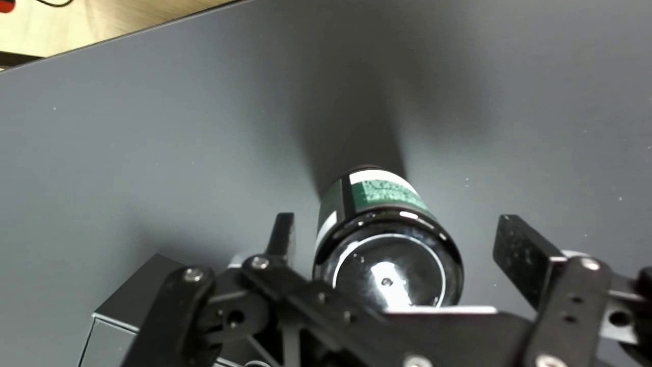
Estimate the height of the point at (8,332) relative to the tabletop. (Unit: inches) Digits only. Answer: 0.0
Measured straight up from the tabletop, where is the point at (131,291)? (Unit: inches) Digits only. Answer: 1.9
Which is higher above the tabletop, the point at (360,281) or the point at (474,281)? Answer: point at (360,281)
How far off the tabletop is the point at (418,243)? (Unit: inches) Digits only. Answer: 4.3
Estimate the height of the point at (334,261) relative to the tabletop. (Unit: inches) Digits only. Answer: 4.2
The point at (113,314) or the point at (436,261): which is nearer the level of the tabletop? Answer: point at (113,314)
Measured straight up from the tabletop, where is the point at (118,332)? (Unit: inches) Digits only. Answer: 3.0
